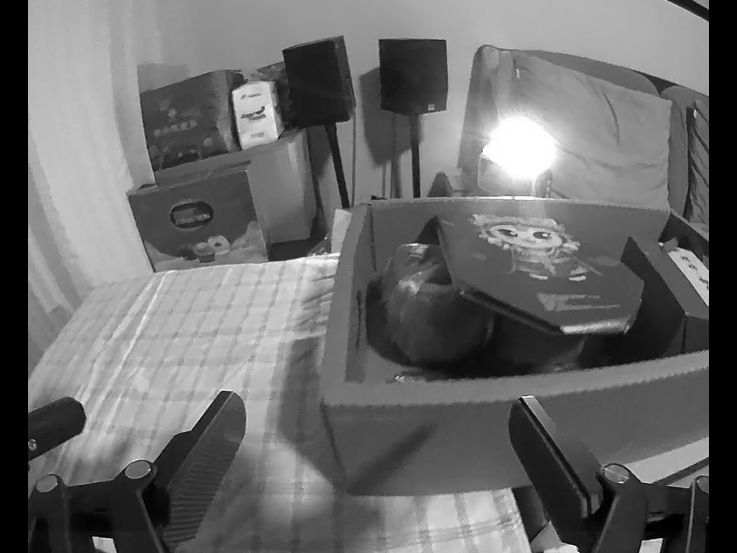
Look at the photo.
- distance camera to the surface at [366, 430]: 16.5 centimetres.
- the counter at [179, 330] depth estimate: 40.0 centimetres.
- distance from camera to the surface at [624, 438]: 17.0 centimetres.
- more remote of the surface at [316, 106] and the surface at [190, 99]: The surface at [316, 106].
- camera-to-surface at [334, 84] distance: 79.9 centimetres.
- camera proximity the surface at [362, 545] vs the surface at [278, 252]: The surface at [362, 545].
